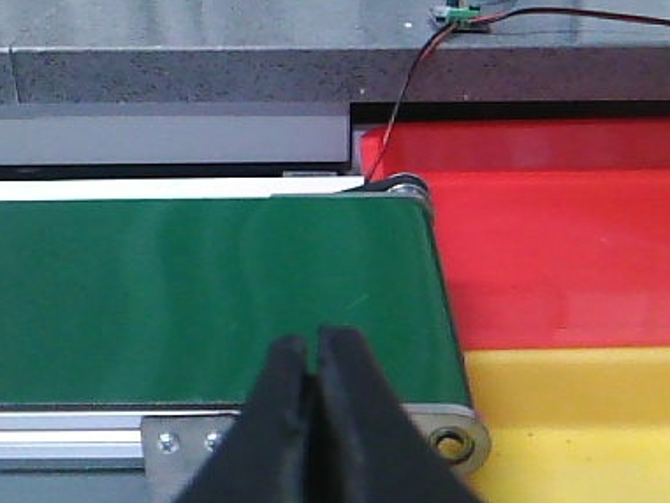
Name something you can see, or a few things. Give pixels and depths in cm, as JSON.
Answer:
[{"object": "trays", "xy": [663, 257], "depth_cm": 50.4}]

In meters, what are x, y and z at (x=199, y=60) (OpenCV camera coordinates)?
(-0.088, -0.124, 0.551)

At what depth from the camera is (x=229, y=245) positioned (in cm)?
38.4

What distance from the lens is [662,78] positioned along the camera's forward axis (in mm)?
558

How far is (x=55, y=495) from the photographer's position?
31.8 cm

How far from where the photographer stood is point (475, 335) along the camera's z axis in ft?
1.446

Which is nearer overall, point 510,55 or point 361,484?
point 361,484

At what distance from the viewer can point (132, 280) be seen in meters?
0.360

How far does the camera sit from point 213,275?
1.191ft

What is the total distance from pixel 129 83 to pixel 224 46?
6.7 centimetres

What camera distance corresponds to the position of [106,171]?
609 millimetres

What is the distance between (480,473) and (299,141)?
303 mm

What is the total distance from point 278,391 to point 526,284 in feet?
1.311

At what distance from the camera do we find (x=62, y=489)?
0.315m

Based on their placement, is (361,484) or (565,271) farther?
(565,271)

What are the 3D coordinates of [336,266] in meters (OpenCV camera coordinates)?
(0.001, 0.006, 0.368)

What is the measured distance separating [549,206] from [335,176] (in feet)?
0.481

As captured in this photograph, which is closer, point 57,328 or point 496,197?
point 57,328
